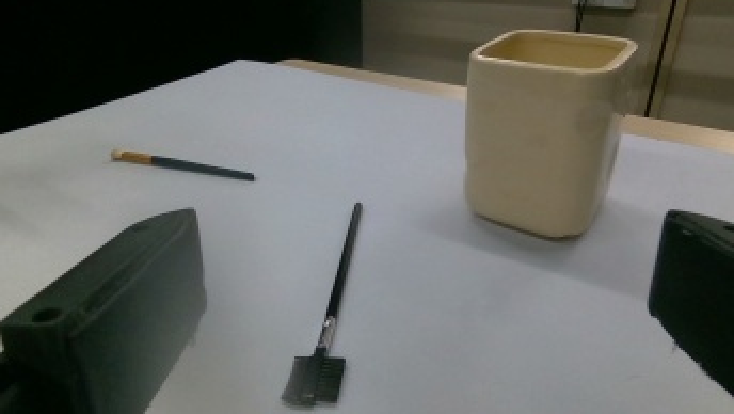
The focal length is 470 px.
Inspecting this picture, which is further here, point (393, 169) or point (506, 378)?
point (393, 169)

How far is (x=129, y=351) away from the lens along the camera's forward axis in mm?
66

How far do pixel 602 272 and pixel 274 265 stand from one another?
0.19 meters

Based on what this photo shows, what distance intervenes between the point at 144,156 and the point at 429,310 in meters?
0.31

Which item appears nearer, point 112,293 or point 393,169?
point 112,293

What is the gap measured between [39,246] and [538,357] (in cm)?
33.0

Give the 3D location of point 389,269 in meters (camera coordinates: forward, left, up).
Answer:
(0.279, -0.014, -0.038)

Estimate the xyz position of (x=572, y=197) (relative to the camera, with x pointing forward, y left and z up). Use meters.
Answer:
(0.264, -0.120, 0.006)

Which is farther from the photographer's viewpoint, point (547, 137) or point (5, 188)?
point (5, 188)

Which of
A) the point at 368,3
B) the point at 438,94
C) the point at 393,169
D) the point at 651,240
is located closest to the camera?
the point at 651,240

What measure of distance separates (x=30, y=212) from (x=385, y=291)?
0.29 meters

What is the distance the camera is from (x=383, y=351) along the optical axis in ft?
0.75

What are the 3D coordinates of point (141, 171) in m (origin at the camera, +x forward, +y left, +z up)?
(0.415, 0.198, 0.031)

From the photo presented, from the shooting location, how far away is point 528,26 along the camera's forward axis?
4.713ft

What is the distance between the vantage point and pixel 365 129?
45.8 cm

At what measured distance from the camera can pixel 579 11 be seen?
4.321 feet

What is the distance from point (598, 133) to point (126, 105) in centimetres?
54.1

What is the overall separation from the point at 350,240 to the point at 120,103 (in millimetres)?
441

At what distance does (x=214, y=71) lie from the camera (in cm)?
68.0

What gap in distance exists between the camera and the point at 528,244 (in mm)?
287

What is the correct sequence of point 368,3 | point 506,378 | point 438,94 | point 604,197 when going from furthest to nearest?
point 368,3
point 438,94
point 604,197
point 506,378

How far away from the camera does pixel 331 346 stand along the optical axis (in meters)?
0.23

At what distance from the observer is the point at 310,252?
0.30 metres
